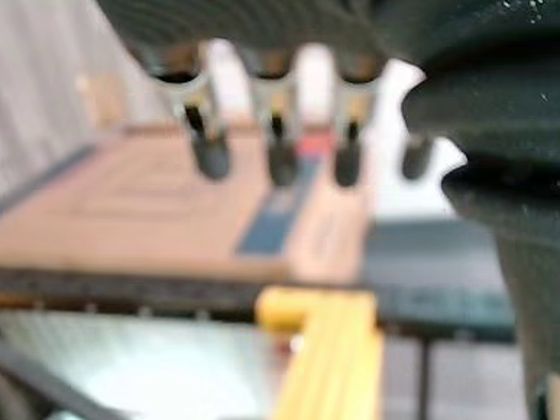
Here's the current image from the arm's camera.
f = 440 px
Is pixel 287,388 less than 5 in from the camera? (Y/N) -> N
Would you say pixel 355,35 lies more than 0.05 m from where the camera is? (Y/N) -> Y
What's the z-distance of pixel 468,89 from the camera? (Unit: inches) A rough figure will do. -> 2 in
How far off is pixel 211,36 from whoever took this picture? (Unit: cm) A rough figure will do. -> 11 cm
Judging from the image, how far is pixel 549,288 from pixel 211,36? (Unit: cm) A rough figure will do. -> 9 cm
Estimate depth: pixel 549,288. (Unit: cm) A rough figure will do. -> 6 cm
